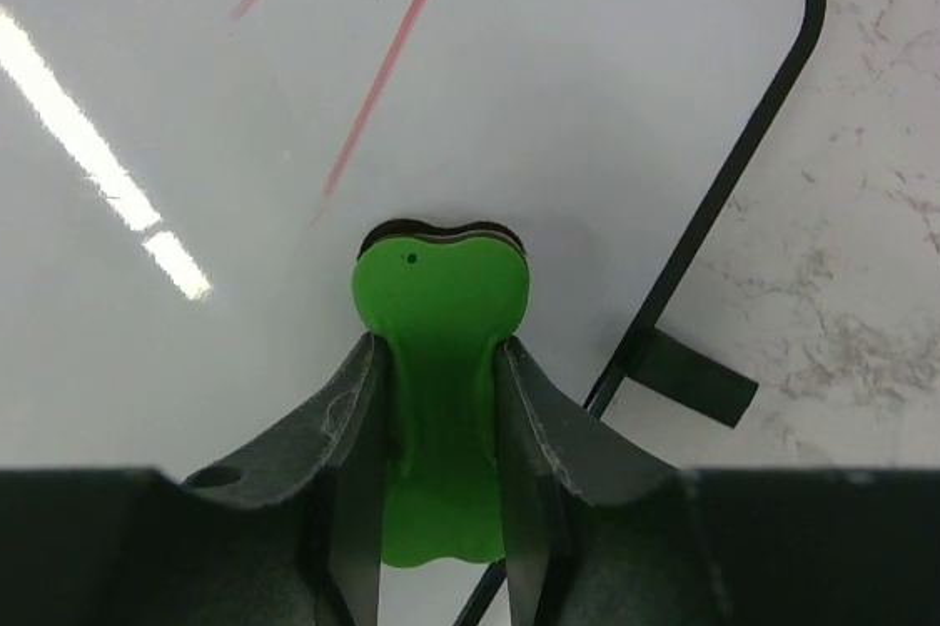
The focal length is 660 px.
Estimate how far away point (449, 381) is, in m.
0.14
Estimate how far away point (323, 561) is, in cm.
6.2
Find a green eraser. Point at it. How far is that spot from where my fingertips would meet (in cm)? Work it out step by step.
Where the fingertips would meet: at (442, 350), depth ~ 14.9 cm
Green eraser: at (441, 291), depth ~ 13.4 cm
Ahead = object depth - fingertip depth = 13.4 - 14.9 = -1.5 cm
Right of the fingertips ~ 0.0 cm
Down from the fingertips ~ -1.4 cm
Distance = sqrt(ahead**2 + right**2 + down**2) = sqrt((-1.5)**2 + 0.0**2 + (-1.4)**2) = 2.1 cm
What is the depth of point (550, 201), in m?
0.19
